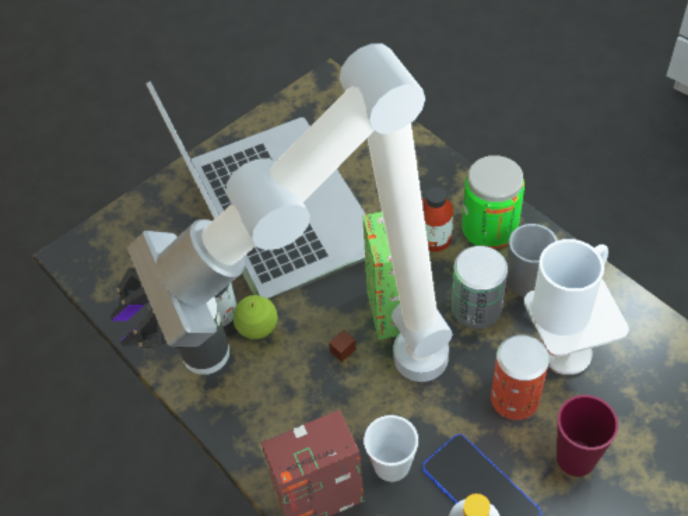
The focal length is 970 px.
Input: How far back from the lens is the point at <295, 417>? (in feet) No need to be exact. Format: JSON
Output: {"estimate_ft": 4}
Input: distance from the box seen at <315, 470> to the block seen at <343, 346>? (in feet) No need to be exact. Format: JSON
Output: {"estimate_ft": 1}
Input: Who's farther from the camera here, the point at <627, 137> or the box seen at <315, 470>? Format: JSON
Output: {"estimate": "point at <627, 137>"}
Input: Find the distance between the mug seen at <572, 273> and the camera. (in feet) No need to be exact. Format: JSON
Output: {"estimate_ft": 4}
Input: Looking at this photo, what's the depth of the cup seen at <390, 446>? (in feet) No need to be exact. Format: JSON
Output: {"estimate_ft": 4}
